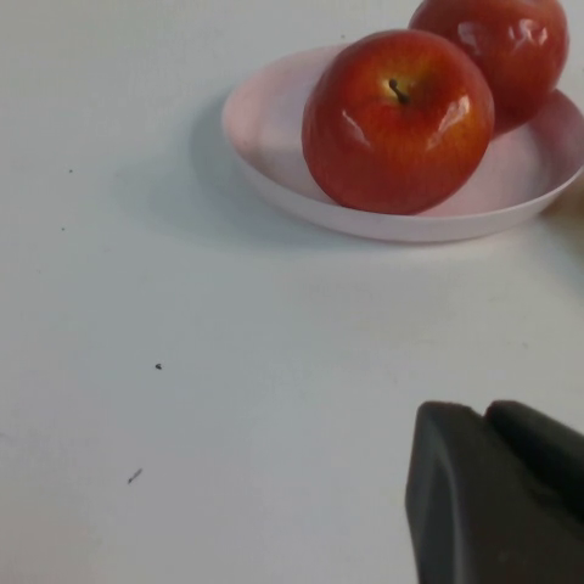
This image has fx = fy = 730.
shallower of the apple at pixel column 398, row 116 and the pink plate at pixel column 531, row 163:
the apple
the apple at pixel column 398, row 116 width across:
7.8 centimeters
